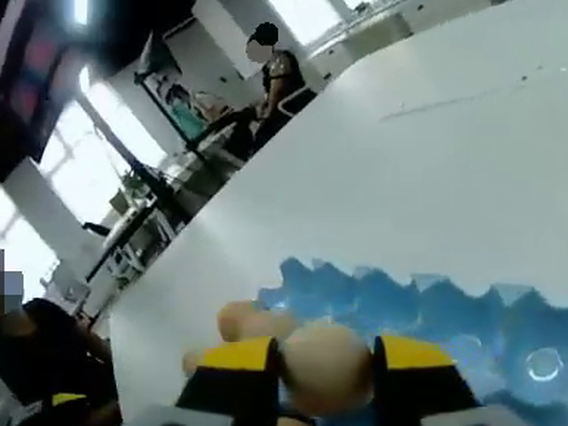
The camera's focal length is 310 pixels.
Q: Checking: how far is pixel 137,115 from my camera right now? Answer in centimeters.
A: 420.3 cm
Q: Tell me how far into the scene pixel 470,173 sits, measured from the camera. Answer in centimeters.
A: 24.5 cm
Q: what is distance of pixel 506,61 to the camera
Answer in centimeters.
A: 33.6 cm
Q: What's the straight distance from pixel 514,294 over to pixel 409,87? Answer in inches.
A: 19.5 in
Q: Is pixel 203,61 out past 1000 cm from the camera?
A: no
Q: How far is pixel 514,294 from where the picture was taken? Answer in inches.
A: 4.4 in
